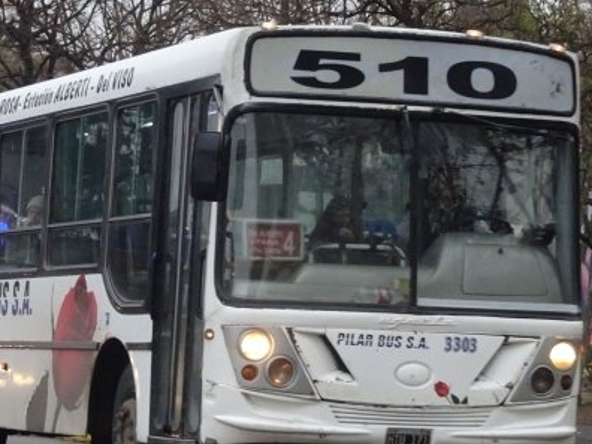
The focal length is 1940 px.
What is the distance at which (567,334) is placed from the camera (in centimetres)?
1274

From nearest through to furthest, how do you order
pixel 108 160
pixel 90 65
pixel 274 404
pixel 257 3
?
1. pixel 274 404
2. pixel 108 160
3. pixel 257 3
4. pixel 90 65

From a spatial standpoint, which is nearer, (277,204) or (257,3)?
(277,204)

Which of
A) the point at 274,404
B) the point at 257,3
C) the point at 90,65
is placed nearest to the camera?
the point at 274,404

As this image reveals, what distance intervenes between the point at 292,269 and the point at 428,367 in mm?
1069

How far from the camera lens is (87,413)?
1422 cm

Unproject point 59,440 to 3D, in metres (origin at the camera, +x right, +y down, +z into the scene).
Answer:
(-2.81, 2.59, 22.89)

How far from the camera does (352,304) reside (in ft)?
40.3

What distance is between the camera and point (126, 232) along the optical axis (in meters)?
13.9

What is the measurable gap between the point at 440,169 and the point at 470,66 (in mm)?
767

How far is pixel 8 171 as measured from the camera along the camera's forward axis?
642 inches

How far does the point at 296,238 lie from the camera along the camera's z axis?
12.3 meters

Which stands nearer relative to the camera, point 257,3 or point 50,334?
point 50,334

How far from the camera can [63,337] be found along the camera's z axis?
14780mm

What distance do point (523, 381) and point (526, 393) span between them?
8cm

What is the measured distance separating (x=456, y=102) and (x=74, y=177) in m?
3.58

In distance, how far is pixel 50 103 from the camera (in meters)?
15.6

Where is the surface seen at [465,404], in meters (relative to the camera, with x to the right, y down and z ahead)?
(1.09, 1.17, 12.44)

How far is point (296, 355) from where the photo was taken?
12156 mm

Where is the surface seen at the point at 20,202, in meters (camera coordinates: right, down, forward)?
(-2.27, -0.16, 15.91)

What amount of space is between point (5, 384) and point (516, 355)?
202 inches

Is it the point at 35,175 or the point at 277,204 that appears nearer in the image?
the point at 277,204

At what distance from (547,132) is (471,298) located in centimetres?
133
